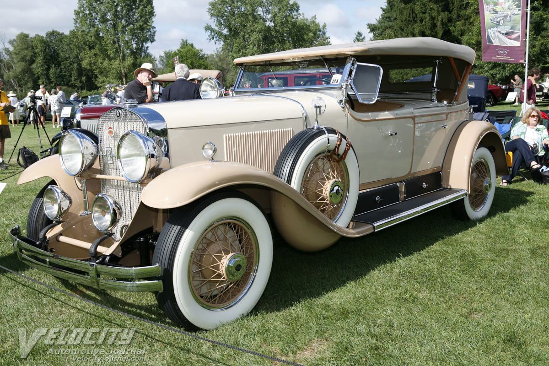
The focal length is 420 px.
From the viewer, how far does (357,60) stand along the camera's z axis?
3.76m

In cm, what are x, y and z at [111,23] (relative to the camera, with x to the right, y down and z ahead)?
(-1664, -1636, 4316)

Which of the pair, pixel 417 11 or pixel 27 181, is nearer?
pixel 27 181

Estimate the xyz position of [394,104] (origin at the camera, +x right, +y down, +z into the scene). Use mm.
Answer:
(1162, -758, 4098)

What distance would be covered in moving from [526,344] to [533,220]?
8.87 ft

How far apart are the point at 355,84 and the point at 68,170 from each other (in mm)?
2395

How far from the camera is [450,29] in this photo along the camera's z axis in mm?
28078

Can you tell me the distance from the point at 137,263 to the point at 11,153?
962 cm

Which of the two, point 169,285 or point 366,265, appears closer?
point 169,285

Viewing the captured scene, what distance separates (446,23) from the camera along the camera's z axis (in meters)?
28.4

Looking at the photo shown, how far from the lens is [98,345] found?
8.20ft

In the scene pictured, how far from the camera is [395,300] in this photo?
116 inches

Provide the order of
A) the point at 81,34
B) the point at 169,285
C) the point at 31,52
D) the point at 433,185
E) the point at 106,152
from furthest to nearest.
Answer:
the point at 31,52, the point at 81,34, the point at 433,185, the point at 106,152, the point at 169,285

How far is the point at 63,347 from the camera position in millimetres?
2486

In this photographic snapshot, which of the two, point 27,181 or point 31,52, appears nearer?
point 27,181

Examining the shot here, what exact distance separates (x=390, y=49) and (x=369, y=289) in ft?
6.62

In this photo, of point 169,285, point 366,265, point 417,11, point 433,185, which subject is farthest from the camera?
point 417,11

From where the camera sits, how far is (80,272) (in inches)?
108

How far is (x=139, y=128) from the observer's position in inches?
110

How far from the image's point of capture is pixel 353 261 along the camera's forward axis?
3.67m

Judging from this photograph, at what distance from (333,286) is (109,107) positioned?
396cm

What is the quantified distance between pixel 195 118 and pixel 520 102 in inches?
761

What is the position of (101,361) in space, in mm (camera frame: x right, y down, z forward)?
(-957, 987, 2336)
